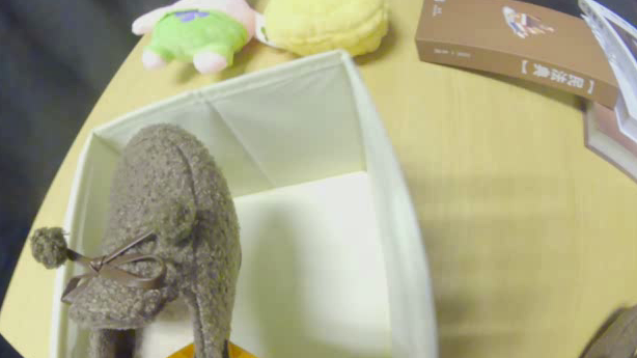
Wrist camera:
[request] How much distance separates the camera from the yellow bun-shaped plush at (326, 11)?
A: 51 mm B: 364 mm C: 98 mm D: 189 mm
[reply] B
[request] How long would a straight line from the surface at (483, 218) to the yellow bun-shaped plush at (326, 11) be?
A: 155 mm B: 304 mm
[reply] B
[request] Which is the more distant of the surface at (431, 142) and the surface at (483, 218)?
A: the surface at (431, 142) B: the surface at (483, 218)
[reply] A
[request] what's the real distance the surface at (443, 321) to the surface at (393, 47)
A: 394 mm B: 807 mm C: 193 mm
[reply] A
